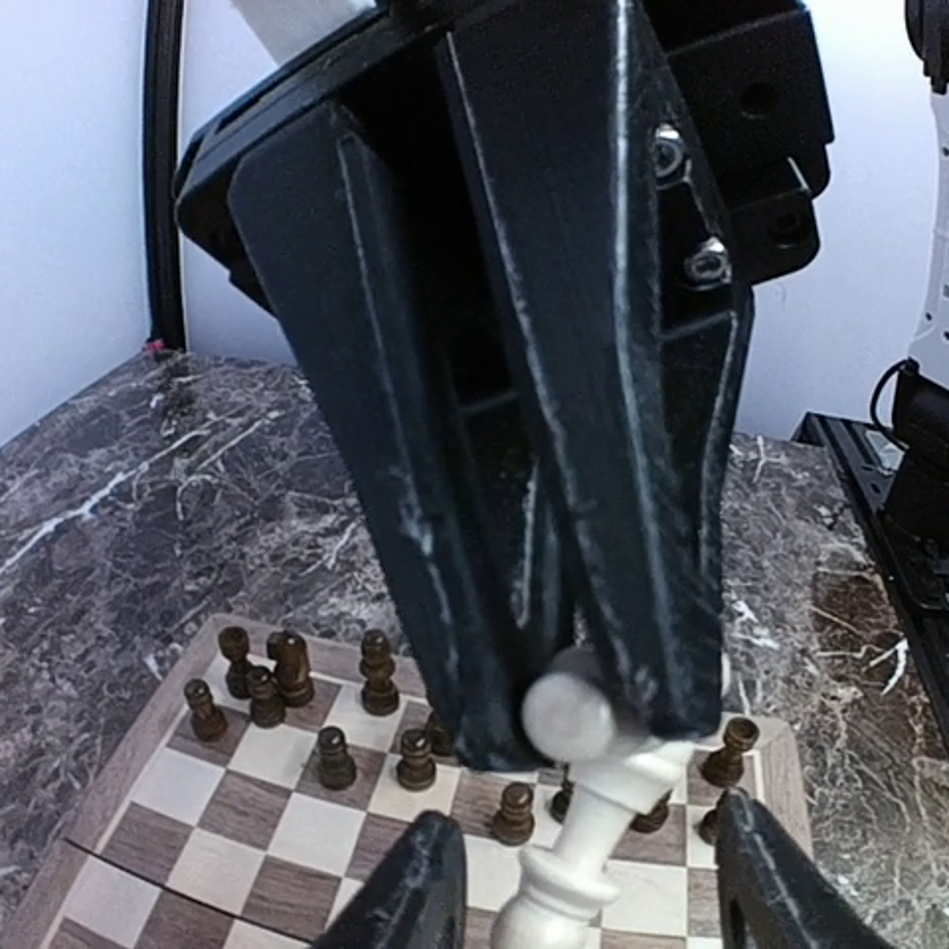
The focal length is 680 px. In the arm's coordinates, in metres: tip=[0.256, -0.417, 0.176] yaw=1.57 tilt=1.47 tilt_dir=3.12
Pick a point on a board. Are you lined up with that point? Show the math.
Board: pixel (200, 845)
Where the gripper would land if it went straight down: (592, 836)
Gap right in the image ≈ -0.125 m
Gap up in the image ≈ 0.051 m
Image right, in the arm's axes = (cos(yaw), sin(yaw)) = (cos(1.57), sin(1.57)) = (0.001, 1.000)
Image up, in the arm's axes = (-sin(yaw), cos(yaw)) = (-1.000, 0.001)
Move = gap right · image right + gap up · image up = -0.125 · (0.001, 1.000) + 0.051 · (-1.000, 0.001) = (-0.051, -0.125) m
New position = tip + move = (0.256, -0.417) + (-0.051, -0.125) = (0.205, -0.542) m
Distance to move = √((-0.051)² + (-0.125)²) = 0.135 m
Lined up (within 0.02 m)? 0.135 ≥ 0.02, so no
